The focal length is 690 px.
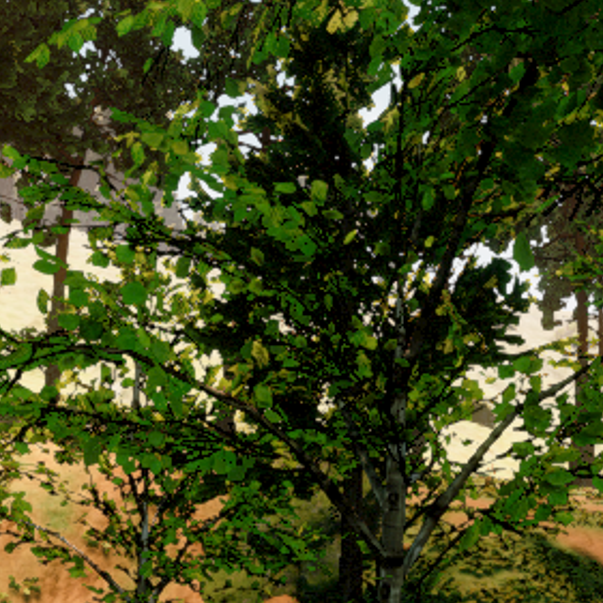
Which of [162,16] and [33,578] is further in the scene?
[33,578]

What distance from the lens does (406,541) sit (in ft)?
56.5

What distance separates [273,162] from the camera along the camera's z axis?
46.6 ft

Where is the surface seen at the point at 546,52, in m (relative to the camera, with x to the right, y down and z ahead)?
(1.13, -1.11, 3.38)

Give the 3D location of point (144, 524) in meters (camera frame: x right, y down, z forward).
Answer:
(-1.71, 2.47, 7.24)

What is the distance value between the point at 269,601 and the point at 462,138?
1437cm

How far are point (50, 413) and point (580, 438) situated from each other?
3.30 m

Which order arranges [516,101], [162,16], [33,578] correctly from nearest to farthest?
[516,101] → [162,16] → [33,578]

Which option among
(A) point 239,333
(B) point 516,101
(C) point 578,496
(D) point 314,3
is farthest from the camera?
(C) point 578,496

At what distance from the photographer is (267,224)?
366 cm

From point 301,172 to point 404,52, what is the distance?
10.7 m

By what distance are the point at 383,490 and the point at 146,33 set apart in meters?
30.1

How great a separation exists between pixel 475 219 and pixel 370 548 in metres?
2.75

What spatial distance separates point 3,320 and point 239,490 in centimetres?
5292

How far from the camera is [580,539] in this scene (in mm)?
18894

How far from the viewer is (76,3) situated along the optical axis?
1160 inches

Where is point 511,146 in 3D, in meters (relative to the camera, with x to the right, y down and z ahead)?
(1.22, -0.85, 4.14)

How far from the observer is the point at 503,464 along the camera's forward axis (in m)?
50.0

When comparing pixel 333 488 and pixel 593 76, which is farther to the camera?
pixel 593 76

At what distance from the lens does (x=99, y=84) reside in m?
30.5

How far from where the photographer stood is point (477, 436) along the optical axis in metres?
58.2

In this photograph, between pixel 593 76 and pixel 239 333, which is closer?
pixel 593 76

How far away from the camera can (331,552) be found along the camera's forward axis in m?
16.5
